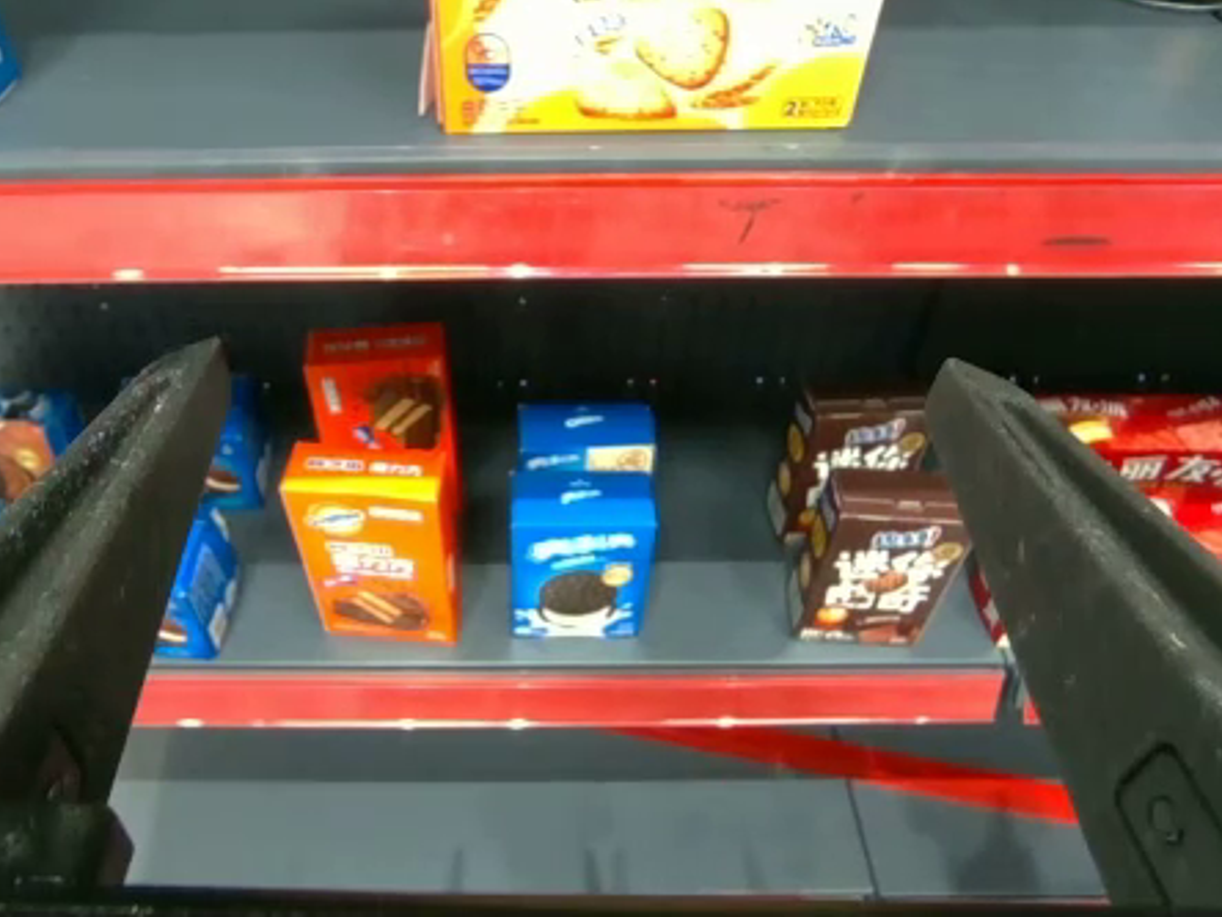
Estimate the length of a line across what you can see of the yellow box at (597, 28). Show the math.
Physical span ~ 16.6 cm
Edges: (433, 28), (873, 28)
Apparent span = 873 - 433 = 440 px
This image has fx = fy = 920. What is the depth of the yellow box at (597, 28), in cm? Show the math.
Depth = focal length * physical span / apparent span = 920 * 16.6 / 440 = 34.7 cm
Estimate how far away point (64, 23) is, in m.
0.470
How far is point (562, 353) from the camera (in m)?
0.813
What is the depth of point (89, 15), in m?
0.476
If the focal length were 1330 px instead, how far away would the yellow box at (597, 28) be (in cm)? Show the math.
Depth = focal length * physical span / apparent span = 1330 * 16.6 / 440 = 50.2 cm
